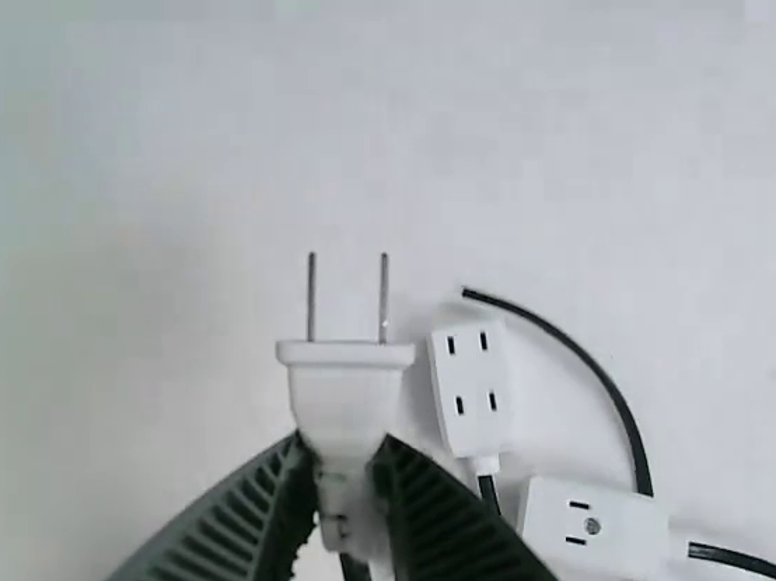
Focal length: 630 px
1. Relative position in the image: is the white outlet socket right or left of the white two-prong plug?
right
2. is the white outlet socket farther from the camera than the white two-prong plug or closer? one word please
farther
